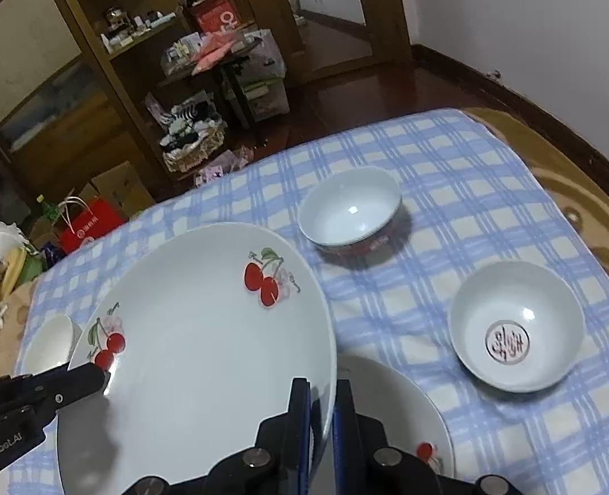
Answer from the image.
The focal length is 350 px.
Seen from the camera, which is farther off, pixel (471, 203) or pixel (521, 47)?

pixel (521, 47)

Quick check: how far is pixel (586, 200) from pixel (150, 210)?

around 26.7 inches

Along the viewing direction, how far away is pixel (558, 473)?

around 6.6 inches

